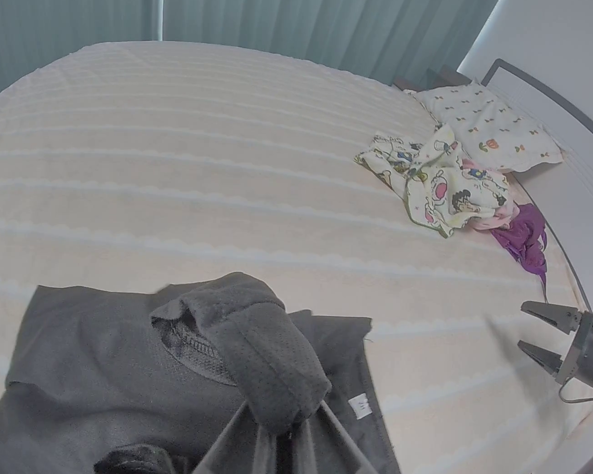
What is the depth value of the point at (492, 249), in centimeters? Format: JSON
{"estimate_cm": 41.7}

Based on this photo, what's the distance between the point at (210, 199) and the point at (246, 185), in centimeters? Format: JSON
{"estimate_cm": 5.5}

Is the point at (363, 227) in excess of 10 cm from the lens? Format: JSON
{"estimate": true}

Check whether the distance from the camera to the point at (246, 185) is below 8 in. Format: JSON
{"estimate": false}

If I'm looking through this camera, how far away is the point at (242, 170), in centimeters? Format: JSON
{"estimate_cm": 32.5}

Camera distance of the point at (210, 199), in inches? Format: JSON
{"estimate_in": 10.9}

